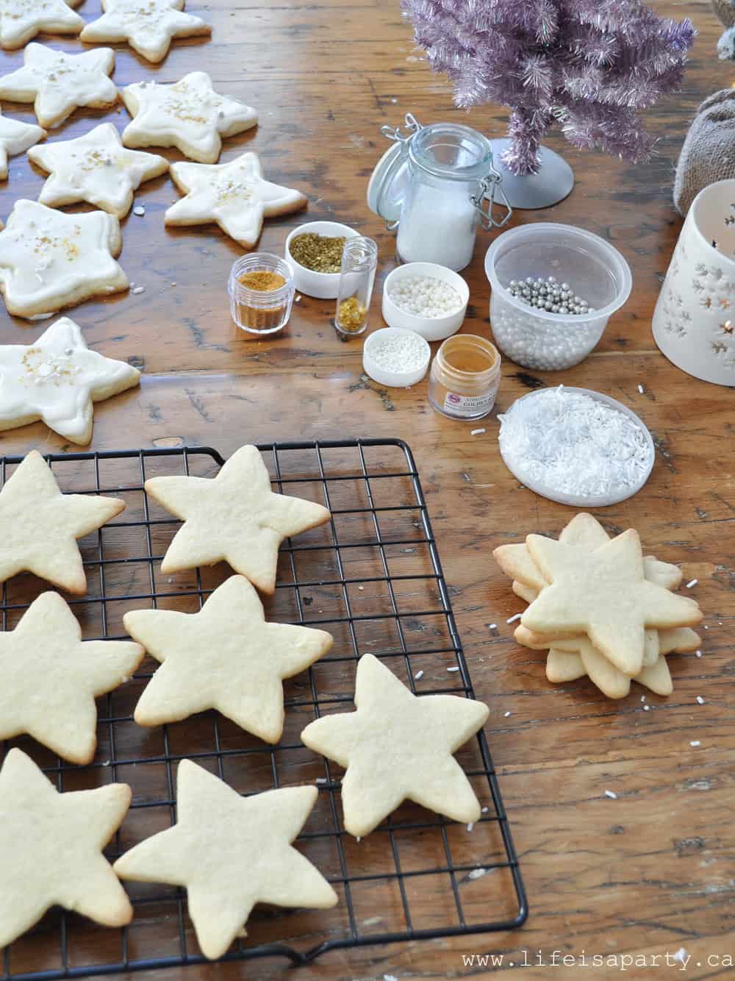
Need the glass vial with gold flakes at pixel <356, 284>'s length. Roughly is fine. Tell me briefly. 6 cm or so.
Looking at the star-shaped sugar cookie at pixel <231, 855>, how wide is it? Roughly is fine. Tell me briefly. About 8 cm, judging by the image.
The glass vial with gold flakes at pixel <356, 284>: how wide? Roughly is fine. Tell me briefly. Maybe 2 cm.
Guess how far the glass jar with clip lid at pixel <436, 191> is from the lens. Roughly is fine. Tell me briefly. Depth: 81 cm.
Measured side to side, is the glass jar with clip lid at pixel <436, 191> larger than 4.6 cm? Reply YES or NO. YES
Which is further into the scene, the star-shaped sugar cookie at pixel <231, 855> or the glass vial with gold flakes at pixel <356, 284>? Tell me briefly. Probably the glass vial with gold flakes.
The clear plastic container at pixel <567, 267> — how wide is it in reality? Roughly is fine. Tell me briefly. 9 cm wide.
